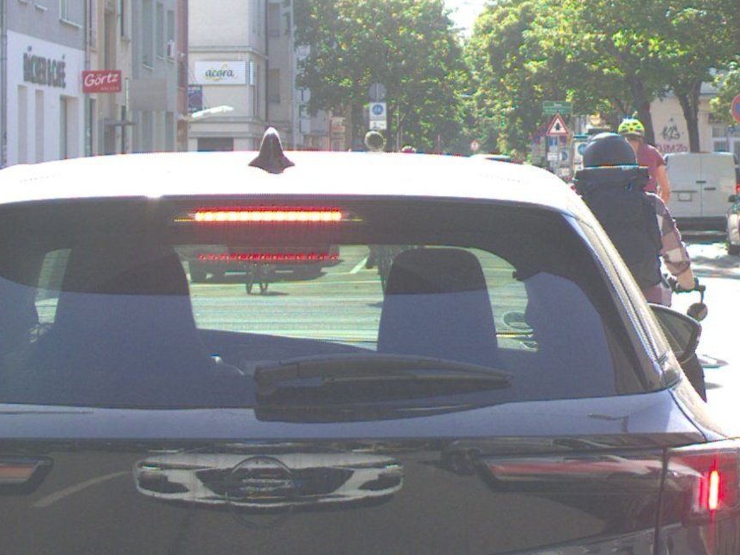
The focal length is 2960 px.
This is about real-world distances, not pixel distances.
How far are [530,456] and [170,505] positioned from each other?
560 mm

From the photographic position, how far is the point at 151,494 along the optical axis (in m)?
4.54

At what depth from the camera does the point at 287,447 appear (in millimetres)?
4578

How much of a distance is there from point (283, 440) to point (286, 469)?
0.05 metres

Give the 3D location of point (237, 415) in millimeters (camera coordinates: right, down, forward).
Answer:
(-208, 215, 4672)

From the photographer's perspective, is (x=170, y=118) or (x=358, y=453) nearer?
(x=358, y=453)

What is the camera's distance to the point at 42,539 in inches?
183

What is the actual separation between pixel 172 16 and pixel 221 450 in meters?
72.9

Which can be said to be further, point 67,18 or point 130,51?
point 130,51

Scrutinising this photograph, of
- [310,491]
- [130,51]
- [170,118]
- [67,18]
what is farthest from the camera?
[170,118]

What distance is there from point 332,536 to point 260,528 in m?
0.11

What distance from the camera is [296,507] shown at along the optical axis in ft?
15.5

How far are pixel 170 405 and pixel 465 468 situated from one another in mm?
507

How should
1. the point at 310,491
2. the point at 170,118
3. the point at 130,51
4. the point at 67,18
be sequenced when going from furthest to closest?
the point at 170,118, the point at 130,51, the point at 67,18, the point at 310,491

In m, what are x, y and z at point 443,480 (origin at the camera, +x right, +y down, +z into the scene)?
(0.11, 0.31, 4.56)

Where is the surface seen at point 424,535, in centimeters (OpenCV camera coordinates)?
(8, 39, 452)

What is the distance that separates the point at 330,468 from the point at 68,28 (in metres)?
52.7

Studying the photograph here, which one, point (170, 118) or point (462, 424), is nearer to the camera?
point (462, 424)

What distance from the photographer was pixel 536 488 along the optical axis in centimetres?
466

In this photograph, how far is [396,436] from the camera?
4658mm

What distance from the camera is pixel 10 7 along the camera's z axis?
5003 cm

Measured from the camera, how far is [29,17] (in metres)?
52.0

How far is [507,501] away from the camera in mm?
4597
